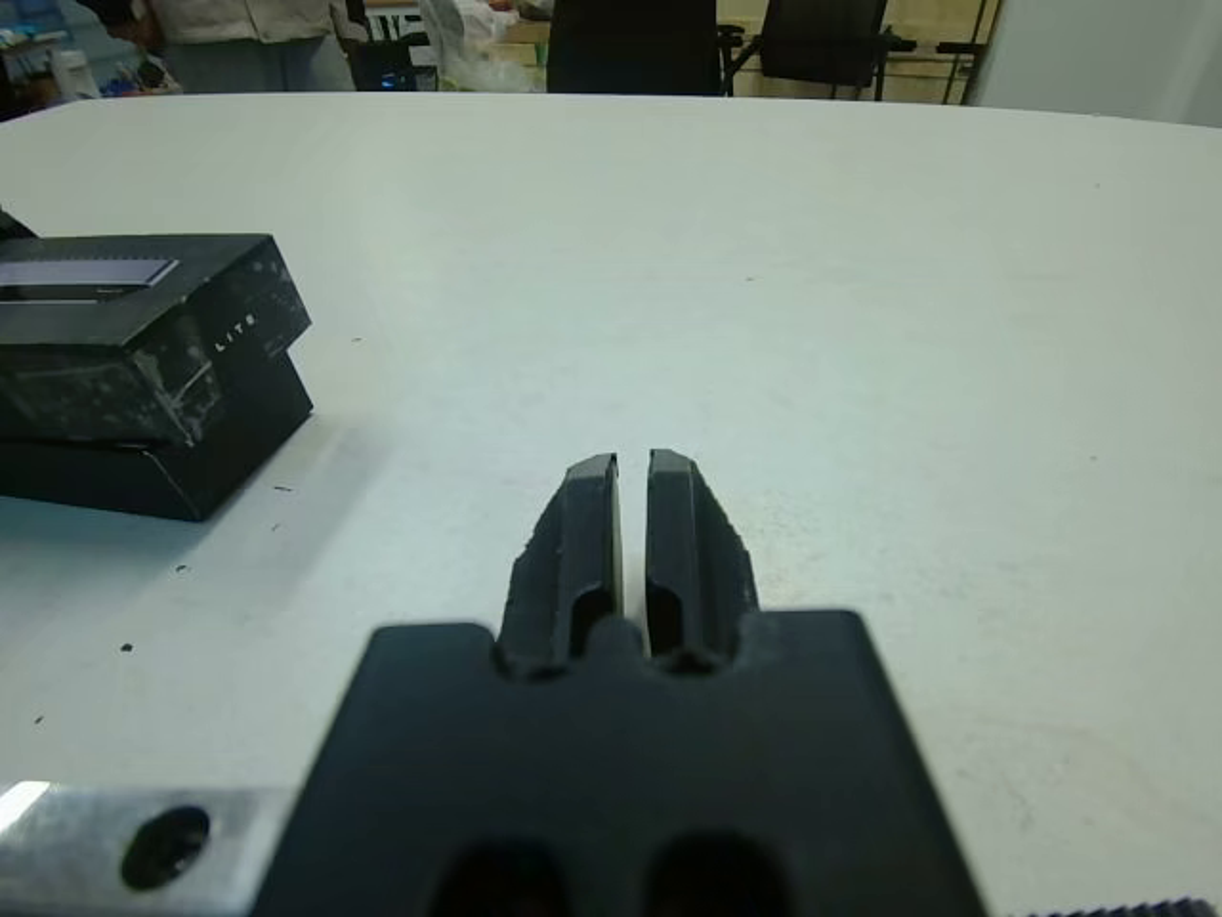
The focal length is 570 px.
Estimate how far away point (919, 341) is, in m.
0.192
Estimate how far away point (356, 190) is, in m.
0.343
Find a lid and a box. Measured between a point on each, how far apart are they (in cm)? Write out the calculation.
Lid: at (142, 314), depth ≈ 11.4 cm
Box: at (161, 449), depth ≈ 12.3 cm
Gap across the image ≈ 2.7 cm
Depth gap = 12.3 − 11.4 = 0.9 cm
Total distance = √(gap across the image² + depth gap²) = √(2.7² + 0.9²) = 2.8 cm
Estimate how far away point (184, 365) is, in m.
0.120
